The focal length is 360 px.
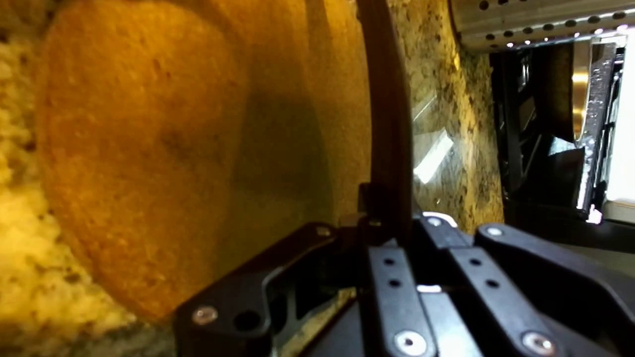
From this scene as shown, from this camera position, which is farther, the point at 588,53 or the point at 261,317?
the point at 588,53

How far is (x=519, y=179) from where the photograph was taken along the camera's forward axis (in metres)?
0.513

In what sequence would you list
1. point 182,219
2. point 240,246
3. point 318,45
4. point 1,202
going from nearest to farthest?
1. point 1,202
2. point 182,219
3. point 240,246
4. point 318,45

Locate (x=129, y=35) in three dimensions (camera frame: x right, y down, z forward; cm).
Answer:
(-6.1, -4.6, 11.6)

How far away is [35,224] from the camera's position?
0.342ft

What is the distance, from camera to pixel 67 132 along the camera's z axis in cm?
10.6

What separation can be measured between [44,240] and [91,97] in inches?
1.73

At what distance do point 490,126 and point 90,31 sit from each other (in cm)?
43.4

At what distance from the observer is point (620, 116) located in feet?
2.097

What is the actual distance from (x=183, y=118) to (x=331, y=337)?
0.301ft

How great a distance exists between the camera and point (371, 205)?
14.5 centimetres

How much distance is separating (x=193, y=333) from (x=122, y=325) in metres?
0.064

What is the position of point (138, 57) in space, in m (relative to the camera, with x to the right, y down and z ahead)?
(-0.059, -0.040, 0.118)

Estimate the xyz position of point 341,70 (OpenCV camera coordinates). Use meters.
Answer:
(0.012, -0.060, 0.200)

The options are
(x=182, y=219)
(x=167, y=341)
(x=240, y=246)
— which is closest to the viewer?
(x=167, y=341)

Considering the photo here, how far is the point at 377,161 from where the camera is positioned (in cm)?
15.4

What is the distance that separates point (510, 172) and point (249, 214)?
0.450 meters

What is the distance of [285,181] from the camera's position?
0.173 metres

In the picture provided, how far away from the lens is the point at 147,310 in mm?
127

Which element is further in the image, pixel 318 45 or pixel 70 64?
pixel 318 45

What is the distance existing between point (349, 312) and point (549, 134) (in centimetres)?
53.1

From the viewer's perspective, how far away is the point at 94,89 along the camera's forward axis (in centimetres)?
11.0

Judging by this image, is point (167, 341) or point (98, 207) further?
point (98, 207)
